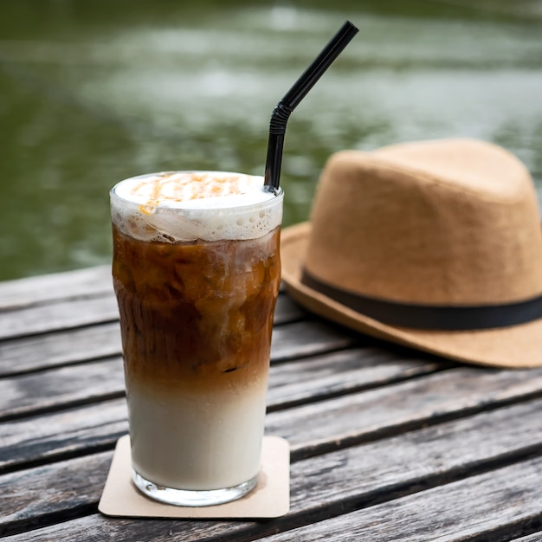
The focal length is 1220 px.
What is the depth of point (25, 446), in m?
0.667
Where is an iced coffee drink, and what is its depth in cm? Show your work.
Location: (196, 327)
Edges: (194, 171), (196, 504)
Size in pixels = sqrt((196 - 194)**2 + (504 - 171)**2) = 333 px
Real size ~ 16.1 cm
Distance = focal length * real size / size in pixels = 1220 * 16.1 / 333 = 59.0 cm
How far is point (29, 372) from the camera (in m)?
0.761
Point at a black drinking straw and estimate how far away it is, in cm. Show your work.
Location: (296, 99)
Edges: (265, 187), (346, 21)
Size in pixels = sqrt((346 - 265)**2 + (187 - 21)**2) = 185 px
Real size ~ 8.8 cm
Distance = focal length * real size / size in pixels = 1220 * 8.8 / 185 = 58.0 cm
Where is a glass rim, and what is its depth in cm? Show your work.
Location: (185, 204)
Edges: (109, 194), (282, 197)
Size in pixels = sqrt((282 - 109)**2 + (197 - 194)**2) = 173 px
Real size ~ 8.0 cm
Distance = focal length * real size / size in pixels = 1220 * 8.0 / 173 = 56.4 cm
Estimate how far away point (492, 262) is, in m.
0.837
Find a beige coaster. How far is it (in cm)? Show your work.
Location: (241, 507)
Edges: (101, 495), (288, 485)
Size in pixels = sqrt((288 - 101)**2 + (495 - 485)**2) = 187 px
Real size ~ 9.5 cm
Distance = focal length * real size / size in pixels = 1220 * 9.5 / 187 = 62.0 cm
